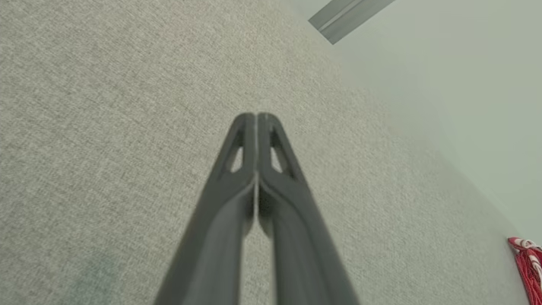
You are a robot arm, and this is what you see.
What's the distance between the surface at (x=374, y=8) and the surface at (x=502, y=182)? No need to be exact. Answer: 60 cm.
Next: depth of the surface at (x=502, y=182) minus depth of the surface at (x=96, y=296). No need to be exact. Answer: 85 cm.
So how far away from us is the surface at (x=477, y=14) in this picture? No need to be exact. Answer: 69 cm.
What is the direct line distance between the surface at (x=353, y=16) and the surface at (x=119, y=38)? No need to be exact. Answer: 62 cm.
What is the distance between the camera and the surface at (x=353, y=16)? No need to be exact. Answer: 73 cm.
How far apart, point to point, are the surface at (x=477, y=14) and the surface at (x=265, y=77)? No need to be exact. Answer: 59 cm.
